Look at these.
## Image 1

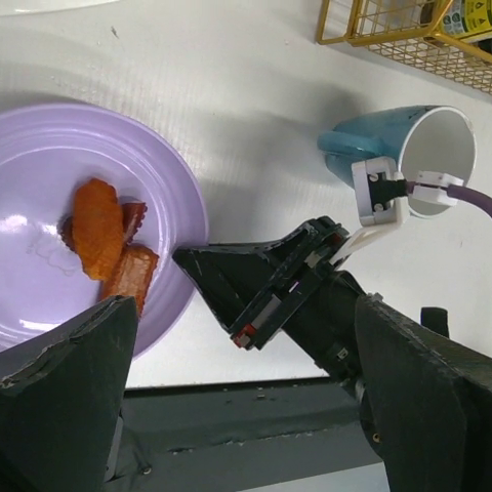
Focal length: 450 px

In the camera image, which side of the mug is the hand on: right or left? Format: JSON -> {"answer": "left"}
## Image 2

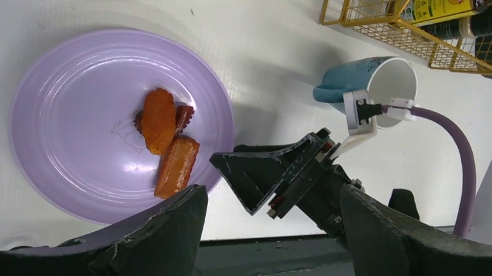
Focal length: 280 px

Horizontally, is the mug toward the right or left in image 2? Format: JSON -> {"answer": "right"}
